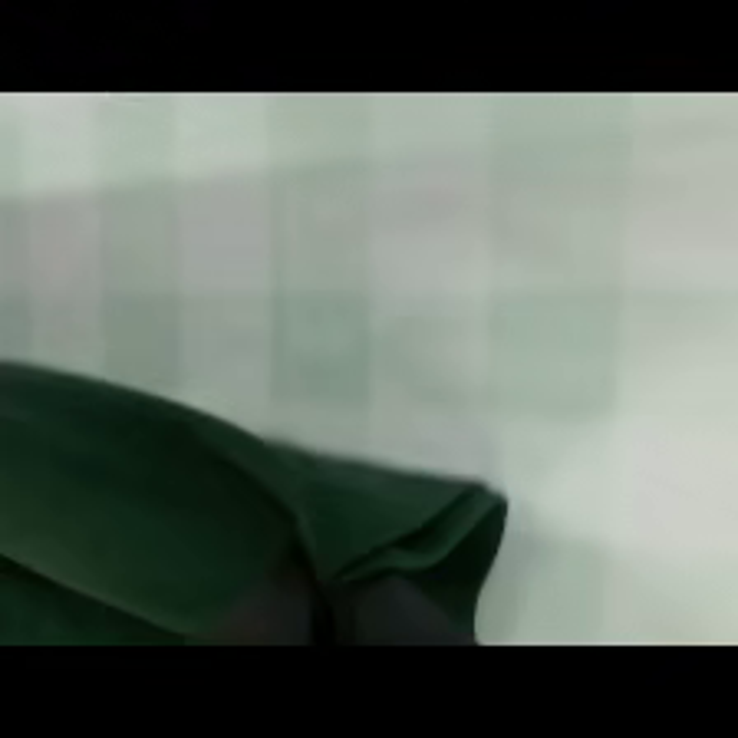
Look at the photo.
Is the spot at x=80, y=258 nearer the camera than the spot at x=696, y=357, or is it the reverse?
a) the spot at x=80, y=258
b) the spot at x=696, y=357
b
